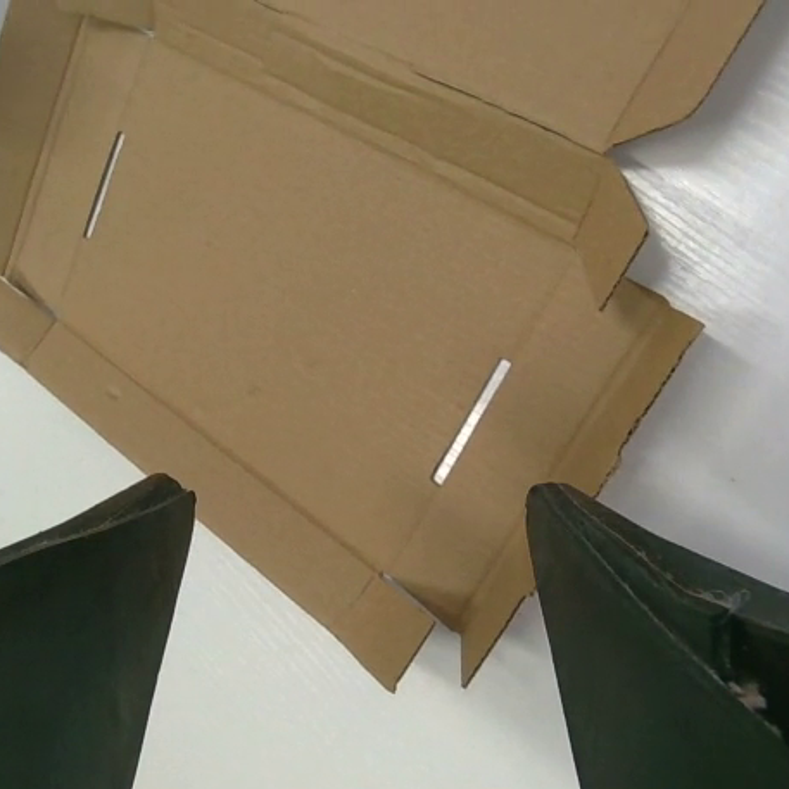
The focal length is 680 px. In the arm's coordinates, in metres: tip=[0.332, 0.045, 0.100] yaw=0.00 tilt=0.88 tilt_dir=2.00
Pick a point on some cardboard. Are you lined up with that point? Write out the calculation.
Cardboard: pixel (270, 249)
Going straight down, the gripper lands at: (479, 442)
Gap right in the image ≈ -0.085 m
Gap up in the image ≈ 0.069 m
Image right, in the arm's axes = (cos(yaw), sin(yaw)) = (cos(0.00), sin(0.00)) = (1.000, 0.000)
Image up, in the arm's axes = (-sin(yaw), cos(yaw)) = (0.000, 1.000)
Move = gap right × image right + gap up × image up = -0.085 × (1.000, 0.000) + 0.069 × (0.000, 1.000) = (-0.085, 0.069) m
Target = tip + move = (0.332, 0.045) + (-0.085, 0.069) = (0.247, 0.114) m
Length of the move = √((-0.085)² + 0.069²) = 0.109 m
Lined up (within 0.02 m)? 0.109 ≥ 0.02, so no
